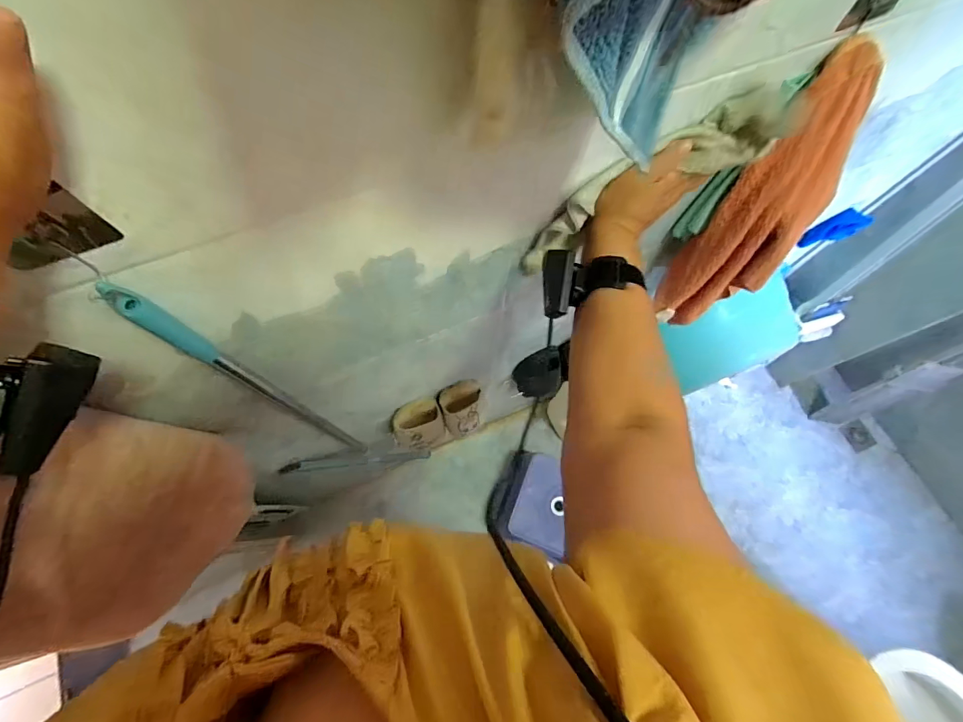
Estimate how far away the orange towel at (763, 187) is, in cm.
56.6
